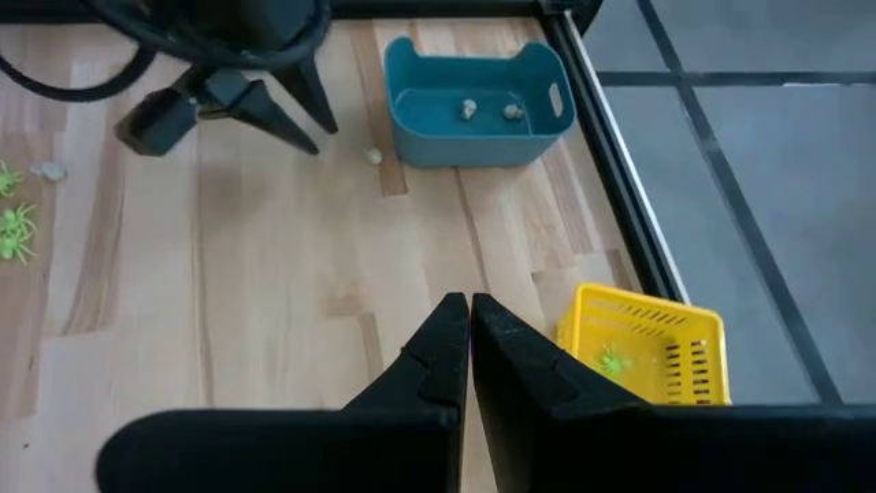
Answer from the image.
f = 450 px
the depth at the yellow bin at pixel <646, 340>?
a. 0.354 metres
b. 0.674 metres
a
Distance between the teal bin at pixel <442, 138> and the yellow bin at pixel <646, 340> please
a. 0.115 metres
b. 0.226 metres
b
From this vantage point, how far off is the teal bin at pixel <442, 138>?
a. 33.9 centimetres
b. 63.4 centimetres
a
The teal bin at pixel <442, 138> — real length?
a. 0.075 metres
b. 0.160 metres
b
